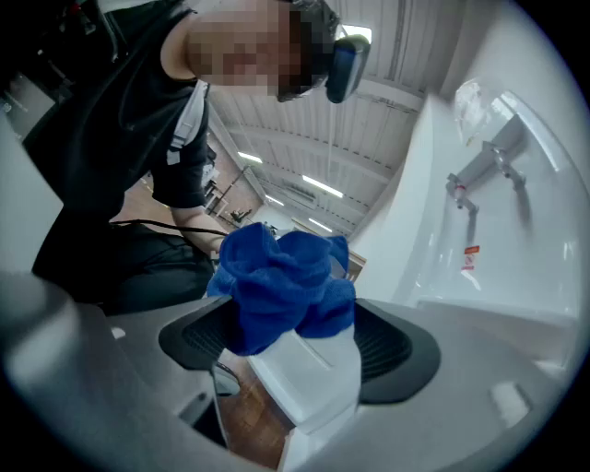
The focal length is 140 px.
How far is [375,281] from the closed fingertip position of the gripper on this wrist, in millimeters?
621

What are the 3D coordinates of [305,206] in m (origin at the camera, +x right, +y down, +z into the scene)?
(0.498, -1.054, 5.278)

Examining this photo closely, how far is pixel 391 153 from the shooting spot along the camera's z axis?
2.015 m

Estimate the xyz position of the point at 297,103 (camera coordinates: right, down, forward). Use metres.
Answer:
(0.092, -2.555, 2.152)

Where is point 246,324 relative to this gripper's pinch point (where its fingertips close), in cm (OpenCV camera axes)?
(-1.9, -0.2, -3.9)

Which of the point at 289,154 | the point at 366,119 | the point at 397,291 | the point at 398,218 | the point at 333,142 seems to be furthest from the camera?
the point at 289,154

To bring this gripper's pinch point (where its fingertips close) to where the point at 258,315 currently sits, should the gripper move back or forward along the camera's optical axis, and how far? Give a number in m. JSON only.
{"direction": "back", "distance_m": 0.040}

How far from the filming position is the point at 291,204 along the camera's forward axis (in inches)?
216.76

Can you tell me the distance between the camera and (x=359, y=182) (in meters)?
3.101

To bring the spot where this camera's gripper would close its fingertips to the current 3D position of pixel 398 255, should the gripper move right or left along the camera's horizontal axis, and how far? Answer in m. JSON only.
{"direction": "right", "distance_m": 0.431}

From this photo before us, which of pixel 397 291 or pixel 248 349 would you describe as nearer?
pixel 248 349

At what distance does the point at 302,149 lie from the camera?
3.170 m

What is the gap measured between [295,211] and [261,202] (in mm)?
1459

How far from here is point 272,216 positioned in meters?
5.305

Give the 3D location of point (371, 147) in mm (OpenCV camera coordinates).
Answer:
(1487, -1623, 2195)

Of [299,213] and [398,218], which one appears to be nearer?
[398,218]

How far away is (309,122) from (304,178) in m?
1.408

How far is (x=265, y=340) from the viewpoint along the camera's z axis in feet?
0.222

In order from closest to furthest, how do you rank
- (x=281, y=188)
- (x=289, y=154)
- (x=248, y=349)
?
1. (x=248, y=349)
2. (x=289, y=154)
3. (x=281, y=188)

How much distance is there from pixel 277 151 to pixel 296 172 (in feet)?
2.907

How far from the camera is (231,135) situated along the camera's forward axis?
3.896m

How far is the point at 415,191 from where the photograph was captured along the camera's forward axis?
1.915 feet

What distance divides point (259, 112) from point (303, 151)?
4.991ft

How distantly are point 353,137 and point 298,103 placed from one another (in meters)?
1.278

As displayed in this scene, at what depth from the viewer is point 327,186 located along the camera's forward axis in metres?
3.317

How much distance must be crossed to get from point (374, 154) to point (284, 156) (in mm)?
2540

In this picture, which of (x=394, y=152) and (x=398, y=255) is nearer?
(x=398, y=255)
